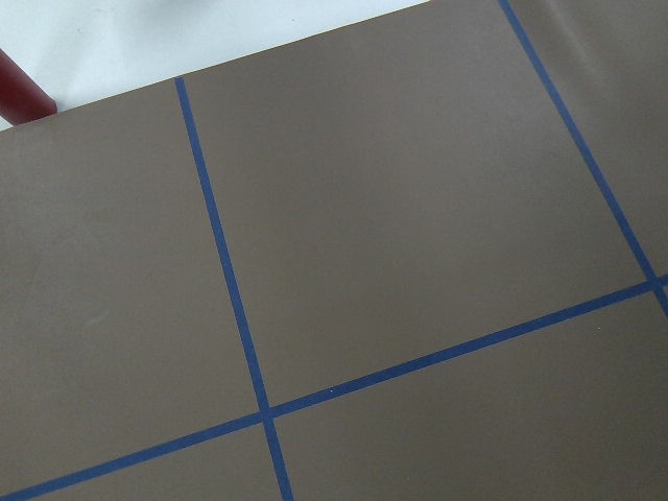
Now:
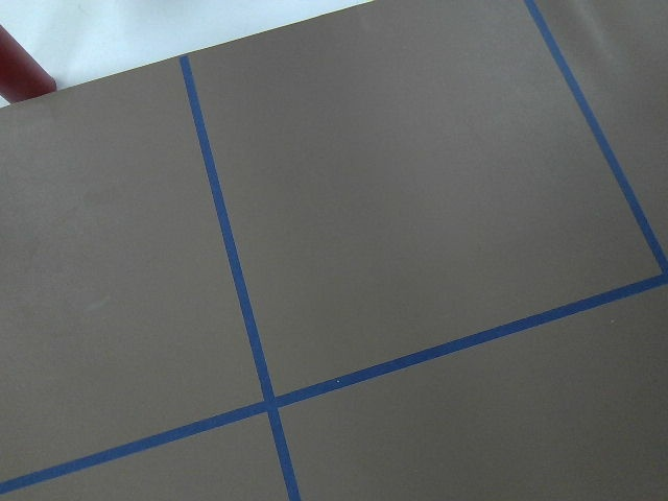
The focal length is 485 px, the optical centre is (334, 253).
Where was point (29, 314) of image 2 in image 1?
[31, 330]
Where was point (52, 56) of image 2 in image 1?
[52, 79]
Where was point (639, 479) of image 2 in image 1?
[628, 483]
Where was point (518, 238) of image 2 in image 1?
[505, 248]
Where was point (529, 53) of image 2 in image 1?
[513, 69]
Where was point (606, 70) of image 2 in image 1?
[588, 83]
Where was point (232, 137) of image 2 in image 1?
[226, 154]
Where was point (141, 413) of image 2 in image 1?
[140, 426]
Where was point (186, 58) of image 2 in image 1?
[181, 80]
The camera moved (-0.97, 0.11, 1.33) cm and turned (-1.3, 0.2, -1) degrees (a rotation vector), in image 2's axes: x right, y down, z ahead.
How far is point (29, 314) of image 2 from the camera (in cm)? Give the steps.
In image 1: (31, 330)
Lens distortion: small
With the camera's turn undone = (31, 330) rotated by (1.3, -0.2, 1) degrees = (28, 314)
Disparity in x = 28 - 29 = -1 px, too small to triangulate
Depth ≈ 48.1 cm
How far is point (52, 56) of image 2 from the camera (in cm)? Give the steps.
In image 1: (52, 79)
Lens distortion: small
With the camera's turn undone = (52, 79) rotated by (1.3, -0.2, 1) degrees = (51, 61)
Disparity in y = 61 - 56 = 5 px, too small to triangulate
Depth ≈ 63.8 cm
